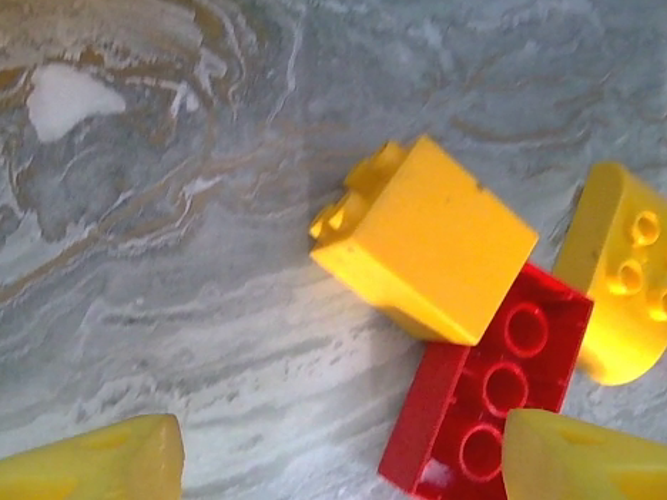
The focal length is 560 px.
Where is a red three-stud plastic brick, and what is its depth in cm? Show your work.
Location: (489, 396)
Edges: (419, 364), (538, 408)
Apparent size = √((538 − 419)² + (408 − 364)²) = 127 px
True size ≈ 3.2 cm
Distance from the camera = focal length × true size ÷ apparent size = 560 × 3.2 ÷ 127 = 14.1 cm
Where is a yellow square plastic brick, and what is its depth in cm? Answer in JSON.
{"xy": [428, 240], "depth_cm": 12.6}
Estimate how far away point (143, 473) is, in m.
0.077
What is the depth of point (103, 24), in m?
0.140
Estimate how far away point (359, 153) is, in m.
0.158
